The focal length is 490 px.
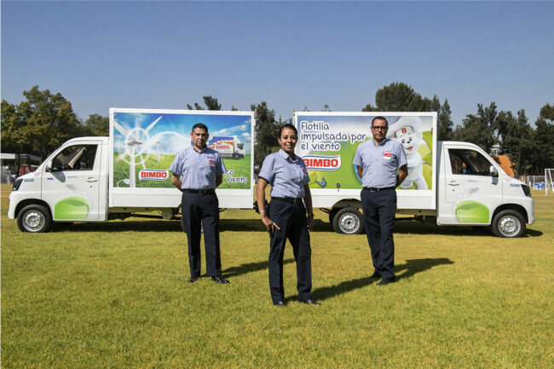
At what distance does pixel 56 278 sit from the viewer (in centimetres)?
642

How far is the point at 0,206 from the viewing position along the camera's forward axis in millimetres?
18609

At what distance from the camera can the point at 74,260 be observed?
781cm

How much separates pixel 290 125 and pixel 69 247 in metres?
5.96

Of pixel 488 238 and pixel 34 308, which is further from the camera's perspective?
pixel 488 238

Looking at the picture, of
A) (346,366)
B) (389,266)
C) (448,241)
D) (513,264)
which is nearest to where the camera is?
(346,366)

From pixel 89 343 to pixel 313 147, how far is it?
8077mm

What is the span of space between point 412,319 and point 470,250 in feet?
16.6

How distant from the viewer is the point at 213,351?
12.6 feet

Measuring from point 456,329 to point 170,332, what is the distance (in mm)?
2587

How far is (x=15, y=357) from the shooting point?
3693 mm

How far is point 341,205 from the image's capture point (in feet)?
38.0

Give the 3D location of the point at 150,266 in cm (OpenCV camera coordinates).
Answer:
(-191, 124, 735)

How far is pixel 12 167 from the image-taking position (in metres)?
65.9

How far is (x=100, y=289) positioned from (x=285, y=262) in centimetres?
290

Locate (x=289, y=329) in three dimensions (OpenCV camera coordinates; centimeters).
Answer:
(11, 132, 443)

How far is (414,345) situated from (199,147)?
3746 millimetres

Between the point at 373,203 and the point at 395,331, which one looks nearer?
the point at 395,331

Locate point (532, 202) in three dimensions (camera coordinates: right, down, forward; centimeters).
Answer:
(581, 41, 1109)

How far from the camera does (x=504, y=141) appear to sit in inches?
2766

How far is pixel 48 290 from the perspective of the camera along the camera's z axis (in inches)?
227

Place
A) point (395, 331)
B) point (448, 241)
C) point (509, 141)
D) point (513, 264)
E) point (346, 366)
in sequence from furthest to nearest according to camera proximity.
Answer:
point (509, 141)
point (448, 241)
point (513, 264)
point (395, 331)
point (346, 366)

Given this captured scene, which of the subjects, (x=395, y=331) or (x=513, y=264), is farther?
(x=513, y=264)
